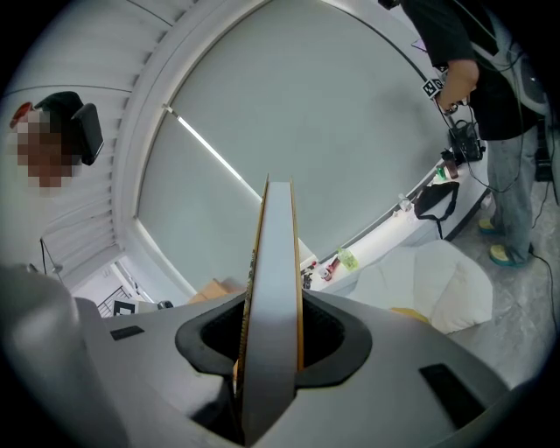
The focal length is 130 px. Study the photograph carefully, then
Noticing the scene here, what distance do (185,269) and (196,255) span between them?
1.400 ft

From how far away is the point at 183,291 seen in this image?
1.439 meters

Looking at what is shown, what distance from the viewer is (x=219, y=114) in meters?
0.674

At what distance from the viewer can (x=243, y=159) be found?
0.778m

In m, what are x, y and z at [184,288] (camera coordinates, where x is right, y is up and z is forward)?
(-1.268, -0.865, 1.448)

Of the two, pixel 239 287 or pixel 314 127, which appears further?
pixel 239 287

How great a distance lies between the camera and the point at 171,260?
1.452m

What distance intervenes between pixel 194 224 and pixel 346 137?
52.31 inches

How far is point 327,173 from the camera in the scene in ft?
2.340

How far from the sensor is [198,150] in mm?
806

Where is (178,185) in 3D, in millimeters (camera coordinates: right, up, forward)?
(-870, 333, 958)

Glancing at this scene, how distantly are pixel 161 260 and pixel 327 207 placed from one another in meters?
2.107

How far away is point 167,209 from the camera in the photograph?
1.093m

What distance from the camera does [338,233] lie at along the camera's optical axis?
0.846 m

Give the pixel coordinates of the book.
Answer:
[276, 280]

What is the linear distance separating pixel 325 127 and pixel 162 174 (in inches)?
54.06

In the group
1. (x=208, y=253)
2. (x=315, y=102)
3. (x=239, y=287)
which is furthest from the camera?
(x=208, y=253)

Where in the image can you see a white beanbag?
(437,280)

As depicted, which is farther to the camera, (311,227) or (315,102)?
(311,227)
